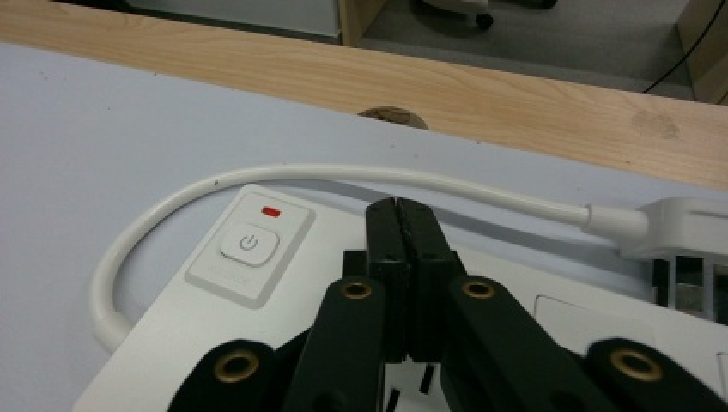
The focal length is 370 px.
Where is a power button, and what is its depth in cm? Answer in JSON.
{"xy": [249, 244], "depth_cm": 12.0}
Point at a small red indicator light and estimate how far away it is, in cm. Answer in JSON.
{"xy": [268, 210], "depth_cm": 12.9}
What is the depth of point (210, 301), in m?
0.11
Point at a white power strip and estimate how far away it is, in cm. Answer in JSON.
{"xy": [244, 290], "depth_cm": 11.1}
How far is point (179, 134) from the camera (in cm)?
19.8
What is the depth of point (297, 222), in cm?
12.6
